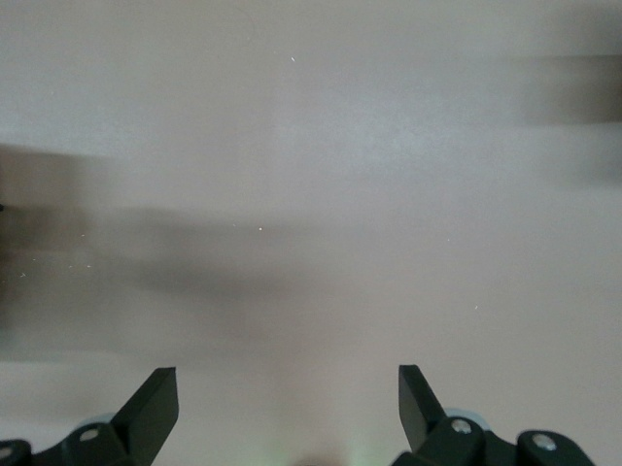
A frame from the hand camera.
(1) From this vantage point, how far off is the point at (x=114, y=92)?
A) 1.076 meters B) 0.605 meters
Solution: B
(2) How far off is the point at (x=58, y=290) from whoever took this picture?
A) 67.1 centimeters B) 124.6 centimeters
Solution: A
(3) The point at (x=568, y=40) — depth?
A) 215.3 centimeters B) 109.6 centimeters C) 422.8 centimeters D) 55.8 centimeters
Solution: D
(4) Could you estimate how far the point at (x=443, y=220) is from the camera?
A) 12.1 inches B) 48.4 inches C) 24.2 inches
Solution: C
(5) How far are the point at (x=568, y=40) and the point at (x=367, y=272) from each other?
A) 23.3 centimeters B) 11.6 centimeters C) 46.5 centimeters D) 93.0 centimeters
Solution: C
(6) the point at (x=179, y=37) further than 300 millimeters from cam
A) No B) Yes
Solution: B
